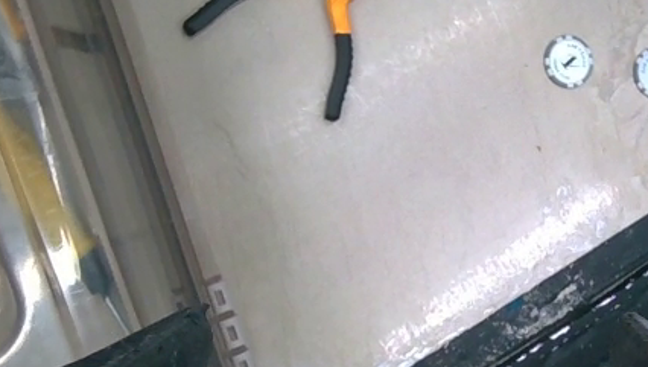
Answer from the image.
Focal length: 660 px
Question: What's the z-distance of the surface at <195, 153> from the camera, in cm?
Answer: Estimated at 46.2 cm.

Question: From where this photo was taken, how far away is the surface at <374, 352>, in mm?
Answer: About 472 mm.

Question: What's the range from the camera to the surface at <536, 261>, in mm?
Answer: The depth is 483 mm.

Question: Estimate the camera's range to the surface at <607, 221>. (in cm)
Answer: Looks like 48.8 cm.

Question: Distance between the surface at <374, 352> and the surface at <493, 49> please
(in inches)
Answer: Close to 9.5 in.

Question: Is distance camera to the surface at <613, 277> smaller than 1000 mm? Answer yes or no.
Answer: Yes

